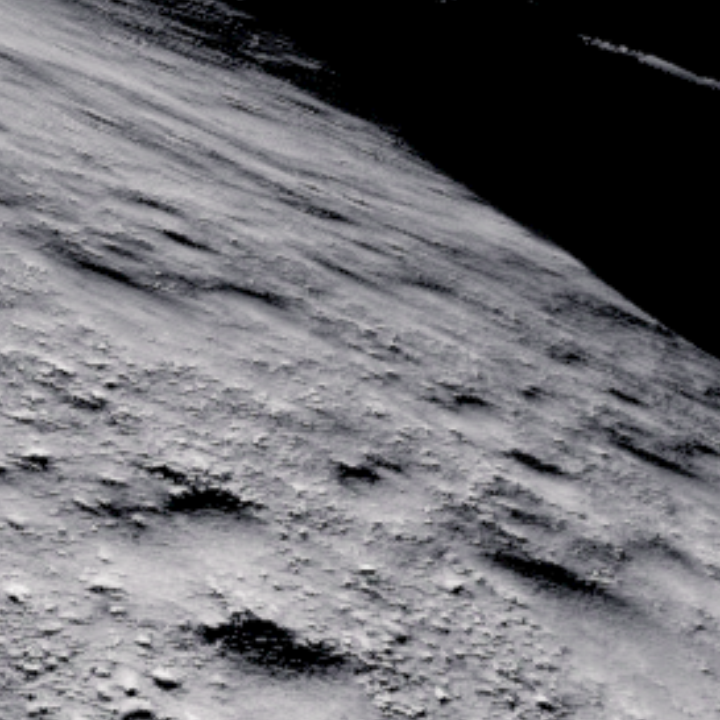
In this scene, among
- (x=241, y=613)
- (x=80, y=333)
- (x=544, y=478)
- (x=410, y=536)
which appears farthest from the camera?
(x=544, y=478)

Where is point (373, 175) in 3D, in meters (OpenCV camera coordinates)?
(0.22, -3.53, 17.22)

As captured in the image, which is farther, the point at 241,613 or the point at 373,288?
the point at 373,288

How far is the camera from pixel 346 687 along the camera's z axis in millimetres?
3452

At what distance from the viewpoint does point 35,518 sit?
11.7ft

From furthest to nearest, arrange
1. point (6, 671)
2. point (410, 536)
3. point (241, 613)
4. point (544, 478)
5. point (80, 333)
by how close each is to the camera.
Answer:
point (544, 478), point (80, 333), point (410, 536), point (241, 613), point (6, 671)

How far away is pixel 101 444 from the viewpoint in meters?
4.37

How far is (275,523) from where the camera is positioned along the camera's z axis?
4433 mm

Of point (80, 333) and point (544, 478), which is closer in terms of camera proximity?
point (80, 333)

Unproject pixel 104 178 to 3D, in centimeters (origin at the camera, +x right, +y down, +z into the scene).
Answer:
(-282, -194, 942)

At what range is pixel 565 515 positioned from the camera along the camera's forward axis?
6.42 meters

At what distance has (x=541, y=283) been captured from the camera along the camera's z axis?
15.1 metres

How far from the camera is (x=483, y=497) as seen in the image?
19.8 ft

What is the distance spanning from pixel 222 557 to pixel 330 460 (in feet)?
5.38

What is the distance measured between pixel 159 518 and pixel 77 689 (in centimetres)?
125

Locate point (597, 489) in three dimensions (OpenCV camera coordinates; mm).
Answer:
(2041, 1155, 7320)

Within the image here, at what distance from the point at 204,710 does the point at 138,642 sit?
389mm

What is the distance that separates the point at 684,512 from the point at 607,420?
197 centimetres

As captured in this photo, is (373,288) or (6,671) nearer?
(6,671)

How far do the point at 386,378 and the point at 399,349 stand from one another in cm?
104

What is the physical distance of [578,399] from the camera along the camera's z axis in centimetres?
992

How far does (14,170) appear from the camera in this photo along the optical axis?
8199mm

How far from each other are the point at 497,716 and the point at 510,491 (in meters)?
2.73
